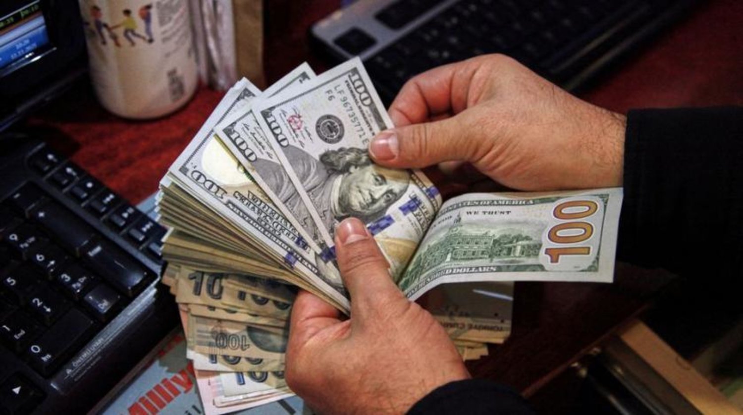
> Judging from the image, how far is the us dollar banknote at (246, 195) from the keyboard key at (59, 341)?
11.7 cm.
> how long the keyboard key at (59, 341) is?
3.5 cm.
